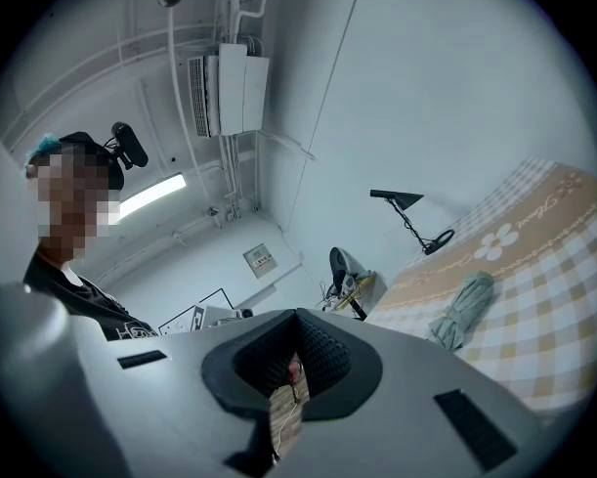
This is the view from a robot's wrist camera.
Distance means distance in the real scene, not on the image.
How far would I have to move to get from pixel 181,210 to pixel 350,139 in a straight line? A rough figure will do. Don't use digits. -> two hundred eighty-four centimetres
farther from camera: pixel 241,130 than pixel 350,139? -> yep
Quick one: depth of pixel 331,195? A rough figure will do. Don't use digits. -> one hundred fifty-five centimetres
please estimate depth for pixel 232,244
A rough figure will do. Don't use digits. -> two hundred seventy-six centimetres
Camera-wise, pixel 422,202 or pixel 335,217, which is closer? -> pixel 422,202
Could you estimate how far pixel 181,210 is from the camera? A rough figure will do. Don't use digits. -> two hundred twenty-four centimetres
Estimate, in the real 3D scene, the distance from pixel 422,202 to pixel 241,130. A rough figure will do. Don't use digits. -> two hundred centimetres
